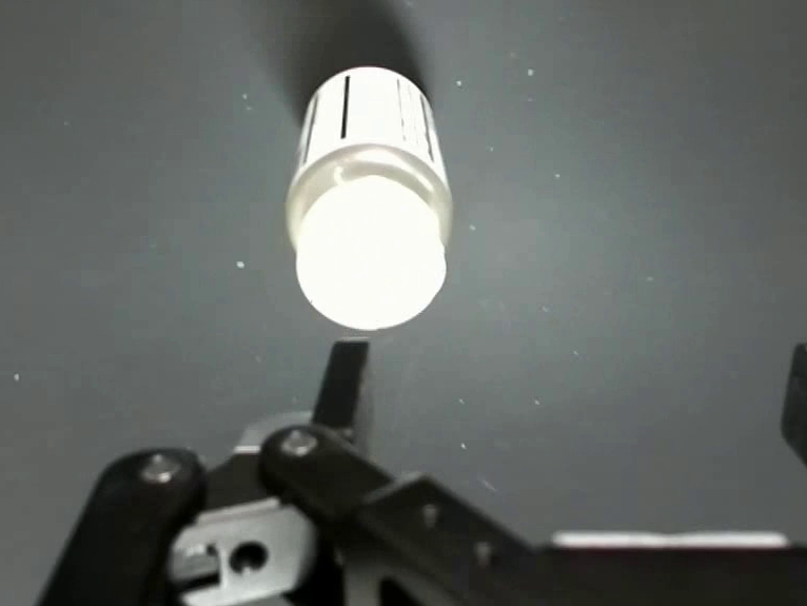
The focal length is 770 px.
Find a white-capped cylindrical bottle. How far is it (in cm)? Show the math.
Location: (367, 200)
Edge pixels: (287, 199), (451, 199)
Size in the image = 451 − 287 = 164 px
Physical size ≈ 4.7 cm
Depth = focal length × physical size / size in the image = 770 × 4.7 / 164 = 22.1 cm
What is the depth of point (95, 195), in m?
0.31
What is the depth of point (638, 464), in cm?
41.8
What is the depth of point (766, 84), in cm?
30.7
